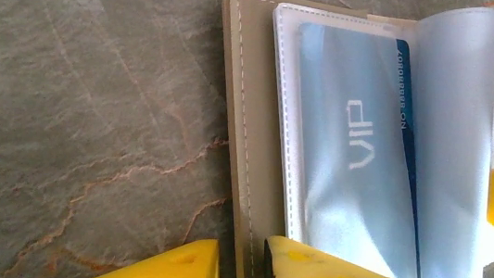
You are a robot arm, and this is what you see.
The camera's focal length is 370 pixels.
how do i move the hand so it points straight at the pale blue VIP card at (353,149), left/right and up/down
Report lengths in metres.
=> right: 0.032 meters, up: 0.019 meters
